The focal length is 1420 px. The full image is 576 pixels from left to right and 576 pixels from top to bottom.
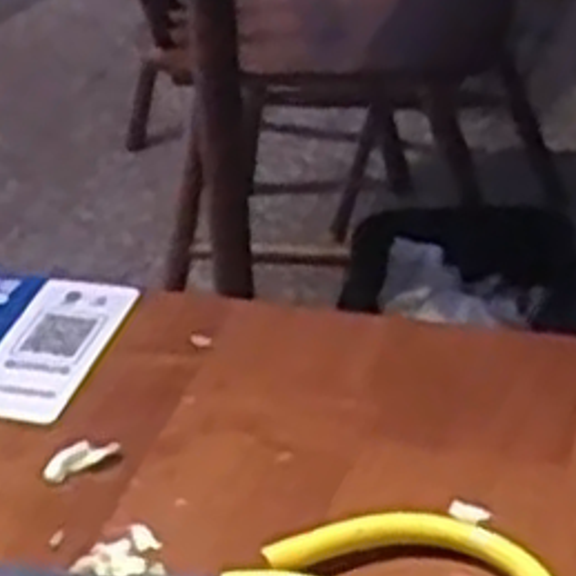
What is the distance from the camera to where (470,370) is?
1.840 feet

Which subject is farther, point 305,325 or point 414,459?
point 305,325

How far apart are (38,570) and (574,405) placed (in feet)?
0.674

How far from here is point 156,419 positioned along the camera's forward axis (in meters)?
0.561

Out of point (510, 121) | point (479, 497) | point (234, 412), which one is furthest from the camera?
point (510, 121)

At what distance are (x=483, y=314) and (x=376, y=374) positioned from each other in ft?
3.159

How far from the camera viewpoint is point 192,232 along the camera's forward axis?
1.653m

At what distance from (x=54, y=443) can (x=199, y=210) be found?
108.1 cm

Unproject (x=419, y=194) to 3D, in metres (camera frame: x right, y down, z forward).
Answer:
(0.219, -0.156, 2.365)

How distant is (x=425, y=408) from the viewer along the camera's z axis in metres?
0.544

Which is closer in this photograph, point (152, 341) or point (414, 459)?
point (414, 459)

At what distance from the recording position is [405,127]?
2.251 meters

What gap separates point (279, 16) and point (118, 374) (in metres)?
1.167

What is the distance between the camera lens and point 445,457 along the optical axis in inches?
20.60

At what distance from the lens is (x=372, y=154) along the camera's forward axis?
229.8 cm

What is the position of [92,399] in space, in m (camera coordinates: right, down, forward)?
(-0.079, 0.045, 0.575)

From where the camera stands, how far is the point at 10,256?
253.6 centimetres

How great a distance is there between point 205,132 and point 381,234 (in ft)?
0.727

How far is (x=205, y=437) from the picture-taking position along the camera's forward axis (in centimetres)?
55.6

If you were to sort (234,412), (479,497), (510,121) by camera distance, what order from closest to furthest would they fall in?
(479,497)
(234,412)
(510,121)

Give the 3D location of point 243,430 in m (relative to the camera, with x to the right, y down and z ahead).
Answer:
(-0.017, 0.055, 0.556)

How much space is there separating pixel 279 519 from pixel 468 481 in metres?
0.068
